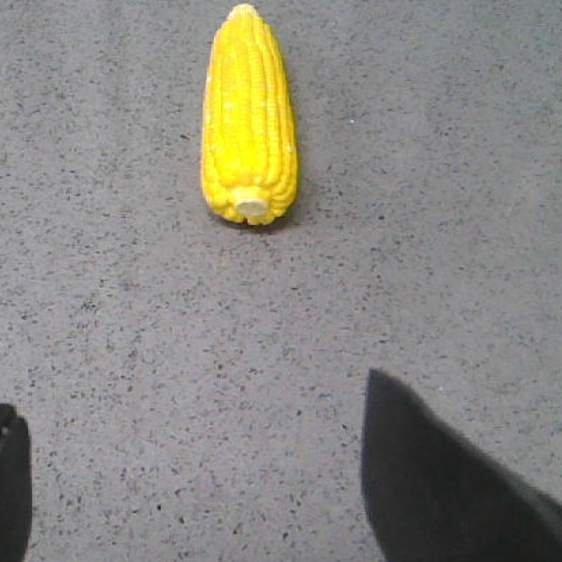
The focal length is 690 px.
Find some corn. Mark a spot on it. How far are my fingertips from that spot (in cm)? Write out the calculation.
Where the fingertips would meet: pixel (204, 449), depth: about 11.7 cm
Corn: pixel (249, 151), depth: about 35.0 cm
Ahead = object depth - fingertip depth = 35.0 - 11.7 = 23.3 cm
Right of the fingertips: about 2.9 cm
Down from the fingertips: about -8.7 cm
Straight-line distance = sqrt(ahead^2 + right^2 + down^2) = sqrt(23.3^2 + 2.9^2 + (-8.7)^2) = 25.0 cm
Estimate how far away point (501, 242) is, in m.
0.374
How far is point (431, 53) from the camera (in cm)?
47.8
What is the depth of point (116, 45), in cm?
47.3
